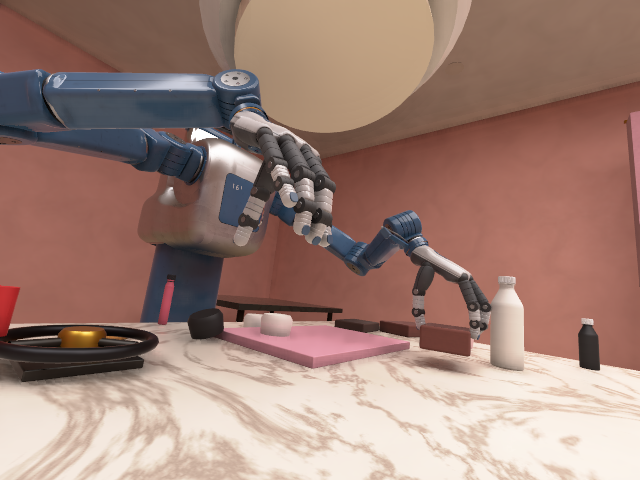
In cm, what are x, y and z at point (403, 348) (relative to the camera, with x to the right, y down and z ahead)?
(22.7, 29.4, 79.7)

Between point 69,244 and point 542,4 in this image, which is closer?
point 542,4

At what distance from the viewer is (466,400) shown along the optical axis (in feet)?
1.376

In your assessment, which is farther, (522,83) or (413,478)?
(522,83)

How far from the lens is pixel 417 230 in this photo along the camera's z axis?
0.788 metres

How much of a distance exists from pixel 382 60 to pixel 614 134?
10.822ft

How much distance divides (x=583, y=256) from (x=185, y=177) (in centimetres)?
328.0

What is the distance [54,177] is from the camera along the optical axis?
112.12 inches

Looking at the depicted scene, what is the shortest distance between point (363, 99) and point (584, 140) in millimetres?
3210

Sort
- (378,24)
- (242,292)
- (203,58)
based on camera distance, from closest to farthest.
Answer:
(378,24)
(203,58)
(242,292)

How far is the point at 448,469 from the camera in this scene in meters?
0.235

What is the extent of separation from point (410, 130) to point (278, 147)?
12.736ft

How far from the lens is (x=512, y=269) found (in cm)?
294.0

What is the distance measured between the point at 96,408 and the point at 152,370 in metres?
0.128

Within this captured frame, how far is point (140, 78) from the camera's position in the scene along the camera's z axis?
48.7 cm

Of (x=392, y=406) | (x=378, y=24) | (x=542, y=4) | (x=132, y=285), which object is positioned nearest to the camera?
(x=392, y=406)

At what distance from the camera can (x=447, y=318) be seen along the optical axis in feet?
10.532

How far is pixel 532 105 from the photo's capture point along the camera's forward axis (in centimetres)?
311.0

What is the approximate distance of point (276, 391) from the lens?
1.210 ft

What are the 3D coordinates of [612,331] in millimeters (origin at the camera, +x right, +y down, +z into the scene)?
(2418, 756, 2426)

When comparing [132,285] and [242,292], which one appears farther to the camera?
[242,292]

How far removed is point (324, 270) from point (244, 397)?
4047 millimetres

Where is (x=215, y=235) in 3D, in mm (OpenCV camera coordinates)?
(-361, -16, 1014)
